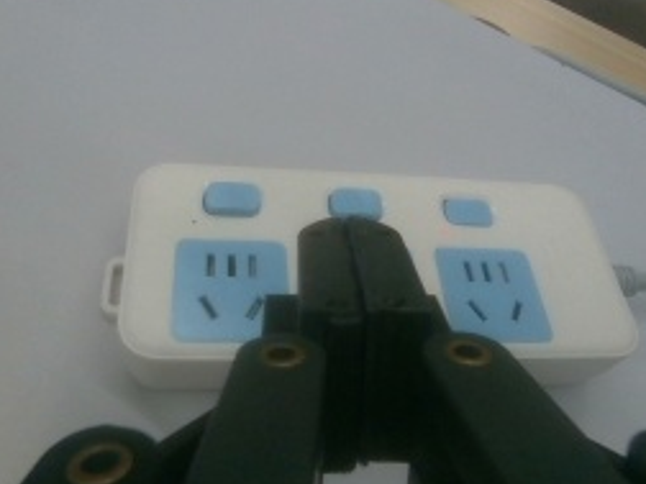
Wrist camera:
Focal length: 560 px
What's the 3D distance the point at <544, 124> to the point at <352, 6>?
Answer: 12.1 centimeters.
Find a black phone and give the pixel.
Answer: I can't spot any black phone.
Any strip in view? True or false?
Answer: True.
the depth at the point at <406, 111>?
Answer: 26.9 centimeters.
